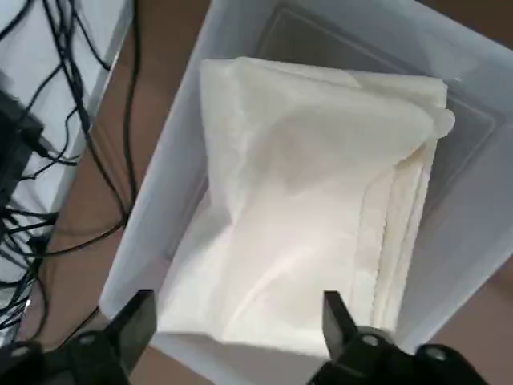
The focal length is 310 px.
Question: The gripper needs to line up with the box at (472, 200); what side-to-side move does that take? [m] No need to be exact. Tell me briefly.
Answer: That's 0.18 metres to the right.

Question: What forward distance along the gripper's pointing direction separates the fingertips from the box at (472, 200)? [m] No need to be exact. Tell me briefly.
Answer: Close to 0.10 metres.

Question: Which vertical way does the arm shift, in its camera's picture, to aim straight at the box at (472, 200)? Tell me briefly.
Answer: Up, in its own frame.

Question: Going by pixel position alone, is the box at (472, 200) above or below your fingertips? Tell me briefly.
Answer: In the 2D image, the box at (472, 200) is above the fingertips.

